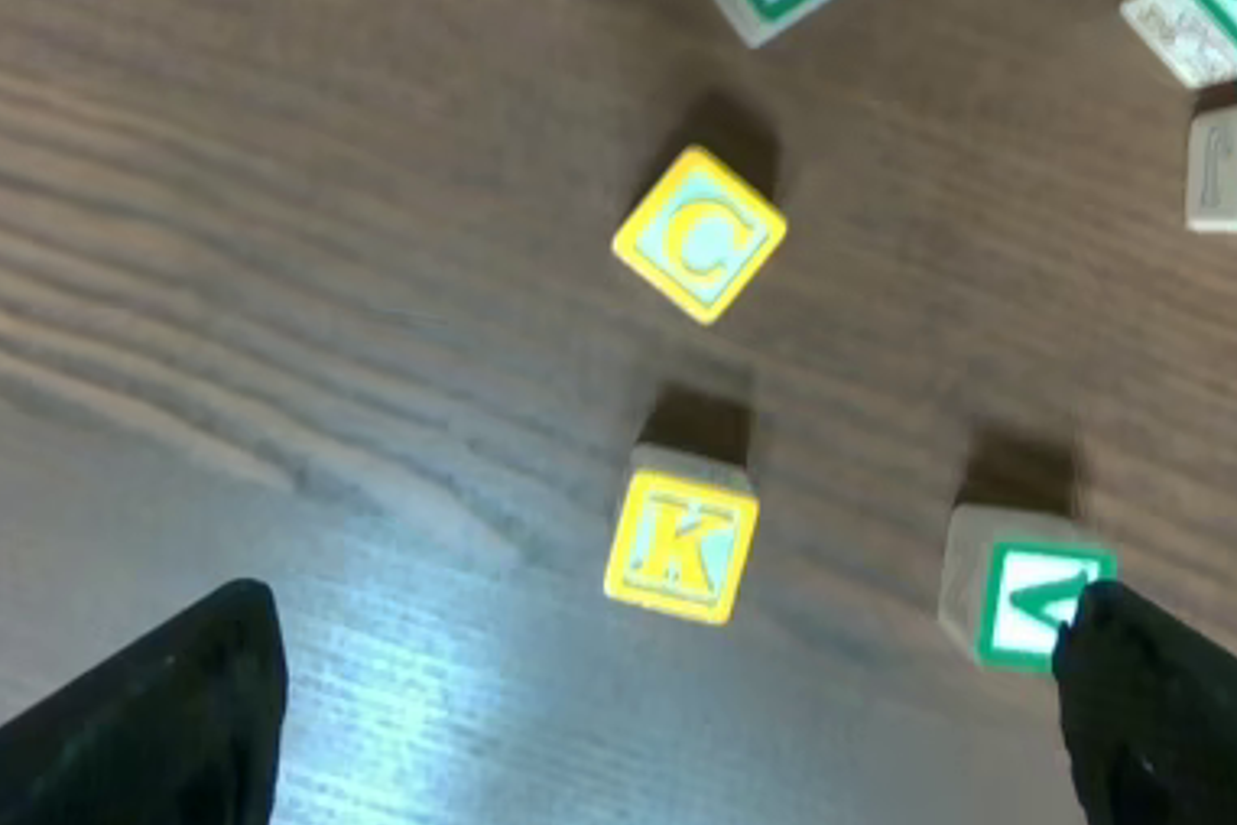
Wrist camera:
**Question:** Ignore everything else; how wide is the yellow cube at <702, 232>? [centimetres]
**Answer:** About 3.0 centimetres across.

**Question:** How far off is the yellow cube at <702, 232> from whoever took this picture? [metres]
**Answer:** It's roughly 0.240 metres from the lens.

